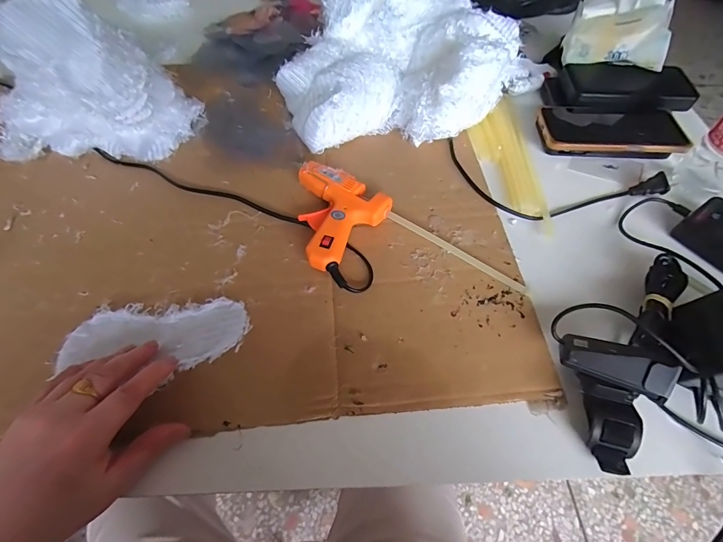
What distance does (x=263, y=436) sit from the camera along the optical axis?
0.962 feet

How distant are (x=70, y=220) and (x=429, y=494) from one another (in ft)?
1.670

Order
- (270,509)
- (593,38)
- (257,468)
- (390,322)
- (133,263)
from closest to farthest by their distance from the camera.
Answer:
(257,468)
(390,322)
(133,263)
(593,38)
(270,509)

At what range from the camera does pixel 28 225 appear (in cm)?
40.4

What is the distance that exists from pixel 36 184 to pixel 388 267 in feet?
1.472

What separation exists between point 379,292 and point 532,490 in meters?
0.902

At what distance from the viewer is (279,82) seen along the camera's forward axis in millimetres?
493

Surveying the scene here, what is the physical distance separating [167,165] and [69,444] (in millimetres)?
332

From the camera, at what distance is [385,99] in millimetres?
468

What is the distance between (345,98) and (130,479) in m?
0.418

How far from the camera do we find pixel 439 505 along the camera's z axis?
414 mm

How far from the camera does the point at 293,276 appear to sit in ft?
1.198

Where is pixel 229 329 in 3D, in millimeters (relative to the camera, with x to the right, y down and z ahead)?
(-118, 52, 326)

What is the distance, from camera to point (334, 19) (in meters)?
0.497

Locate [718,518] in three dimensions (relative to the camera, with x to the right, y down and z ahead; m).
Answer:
(0.895, 0.621, 0.909)

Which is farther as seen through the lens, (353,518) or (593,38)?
(593,38)

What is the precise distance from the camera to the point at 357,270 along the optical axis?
365mm

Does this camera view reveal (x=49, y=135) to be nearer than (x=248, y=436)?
No

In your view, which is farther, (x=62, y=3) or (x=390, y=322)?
(x=62, y=3)

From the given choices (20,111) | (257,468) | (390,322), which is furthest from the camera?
(20,111)

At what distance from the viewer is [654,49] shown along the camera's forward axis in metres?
0.468

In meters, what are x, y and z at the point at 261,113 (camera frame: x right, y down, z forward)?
(-0.139, -0.220, 0.509)

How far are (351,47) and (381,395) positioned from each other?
450 mm
